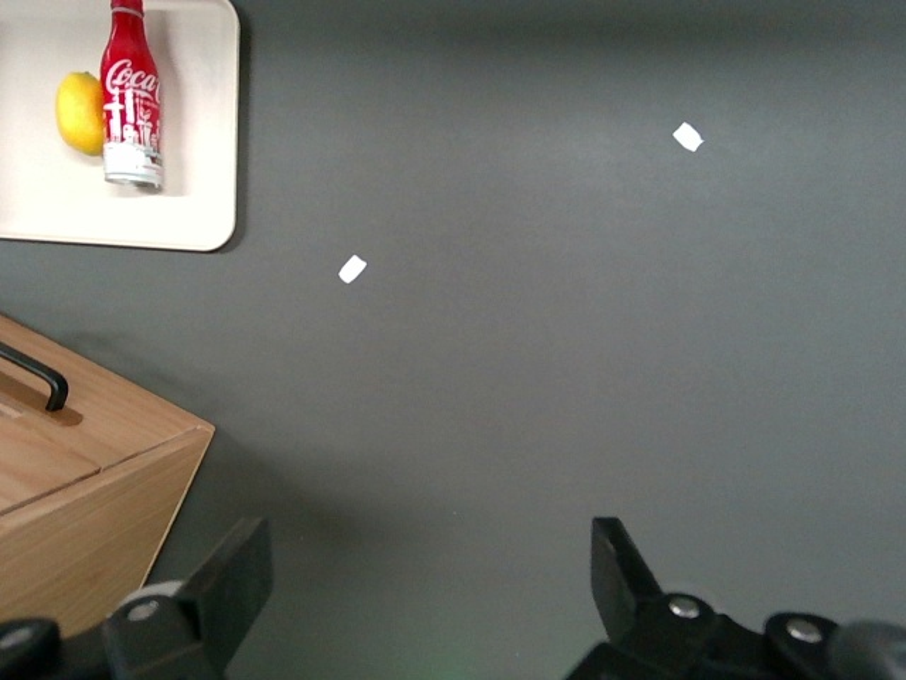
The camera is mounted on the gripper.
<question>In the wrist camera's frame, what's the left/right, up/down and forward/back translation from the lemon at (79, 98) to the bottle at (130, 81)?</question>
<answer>right 2.2 inches, up 0.5 inches, back 0.3 inches</answer>
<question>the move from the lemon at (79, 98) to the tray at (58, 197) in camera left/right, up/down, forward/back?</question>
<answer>left 2.4 inches, down 3.3 inches, forward 2.1 inches</answer>
